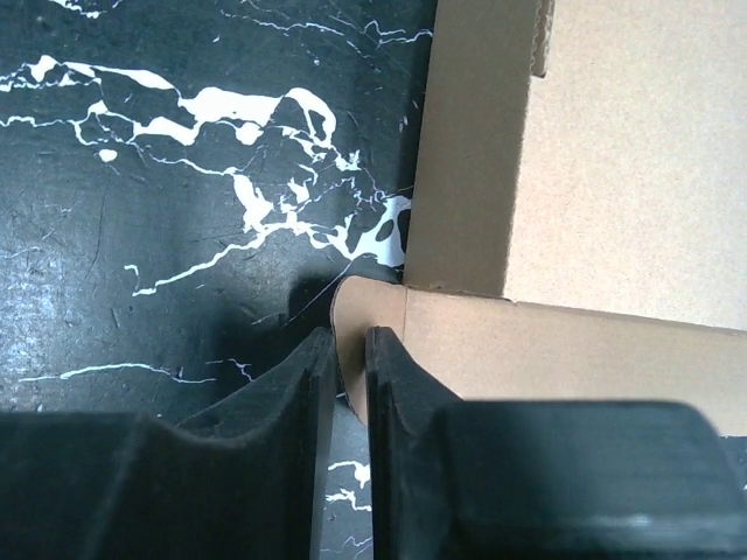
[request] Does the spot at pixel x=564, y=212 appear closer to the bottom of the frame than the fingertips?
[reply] No.
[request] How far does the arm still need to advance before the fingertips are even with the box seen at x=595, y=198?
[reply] Approximately 1.9 cm.
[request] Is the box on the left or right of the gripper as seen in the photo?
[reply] Right.
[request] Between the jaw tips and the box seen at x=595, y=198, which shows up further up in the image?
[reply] The box seen at x=595, y=198.
